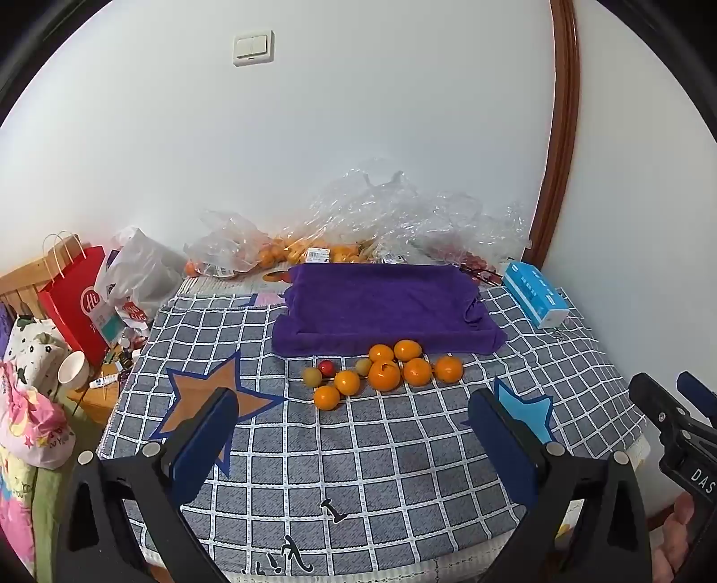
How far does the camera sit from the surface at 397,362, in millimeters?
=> 398 mm.
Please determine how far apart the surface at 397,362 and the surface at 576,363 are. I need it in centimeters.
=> Looks like 36 cm.
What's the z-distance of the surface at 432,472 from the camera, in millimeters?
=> Around 269 mm.
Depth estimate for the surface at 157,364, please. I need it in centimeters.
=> Estimated at 36 cm.
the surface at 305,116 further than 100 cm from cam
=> Nope
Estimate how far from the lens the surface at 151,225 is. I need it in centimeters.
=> About 58 cm from the camera.
